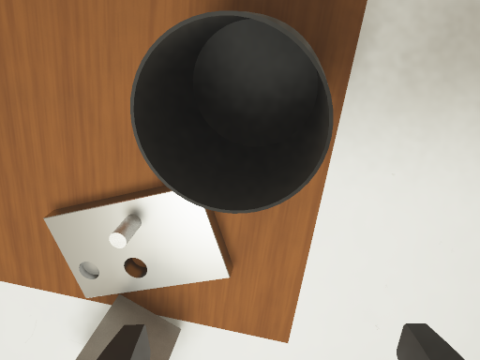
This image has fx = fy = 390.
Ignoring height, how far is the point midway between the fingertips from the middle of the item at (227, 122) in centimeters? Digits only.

6.4

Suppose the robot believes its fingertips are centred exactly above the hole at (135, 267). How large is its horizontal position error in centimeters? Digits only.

13.8

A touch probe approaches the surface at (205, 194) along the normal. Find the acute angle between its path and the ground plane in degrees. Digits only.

0

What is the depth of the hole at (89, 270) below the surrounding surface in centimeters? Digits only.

0.6

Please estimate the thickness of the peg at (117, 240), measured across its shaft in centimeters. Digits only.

1.2

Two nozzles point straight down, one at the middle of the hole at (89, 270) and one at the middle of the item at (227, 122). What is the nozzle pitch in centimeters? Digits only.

19.3

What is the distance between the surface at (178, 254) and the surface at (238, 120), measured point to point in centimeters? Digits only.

10.9

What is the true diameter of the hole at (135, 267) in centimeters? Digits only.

1.9

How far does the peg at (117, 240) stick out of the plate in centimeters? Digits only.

2.5

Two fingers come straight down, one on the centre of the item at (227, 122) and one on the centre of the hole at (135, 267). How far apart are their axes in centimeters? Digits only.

16.3

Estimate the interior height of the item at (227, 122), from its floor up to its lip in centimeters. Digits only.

8.2

